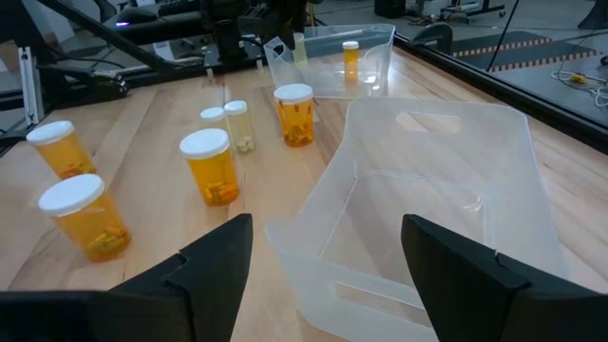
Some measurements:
If the frame stays fixed, which way must the picture move to put the pill bottle at x=205, y=145 in the centre, right or left?
Right.
To line the pill bottle at x=205, y=145 up horizontally with the white cap at x=72, y=194 in the image, which way should it slide, right or left?
Left.
Is it false that the white cap at x=72, y=194 sits right of the photo's centre?
Yes.
